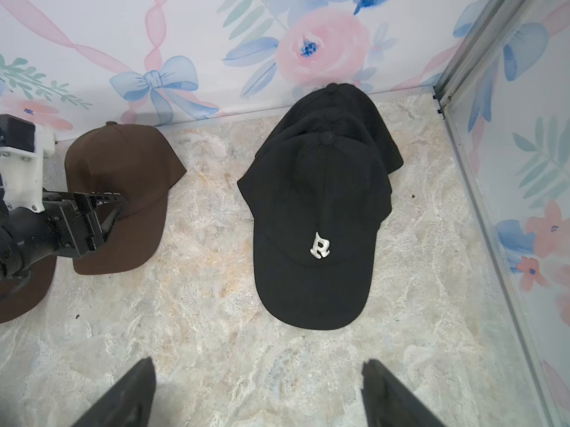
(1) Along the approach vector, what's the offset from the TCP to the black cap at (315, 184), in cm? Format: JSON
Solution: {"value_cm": 22.2}
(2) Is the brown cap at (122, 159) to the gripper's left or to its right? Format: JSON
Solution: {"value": "left"}
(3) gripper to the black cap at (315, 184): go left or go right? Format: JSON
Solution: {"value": "right"}
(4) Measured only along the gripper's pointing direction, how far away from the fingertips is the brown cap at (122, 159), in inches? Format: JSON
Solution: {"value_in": 12.3}
